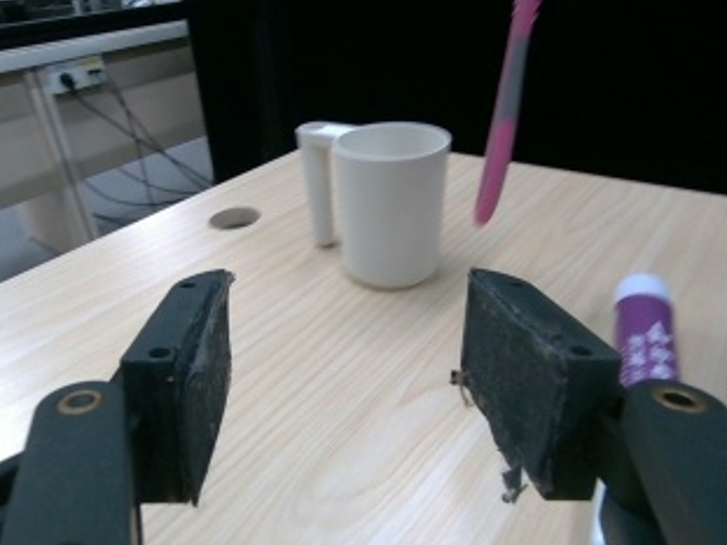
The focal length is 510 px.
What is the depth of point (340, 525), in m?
0.213
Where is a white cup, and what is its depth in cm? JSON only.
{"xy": [372, 214], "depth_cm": 32.5}
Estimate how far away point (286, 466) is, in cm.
24.0
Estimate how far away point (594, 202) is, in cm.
44.7
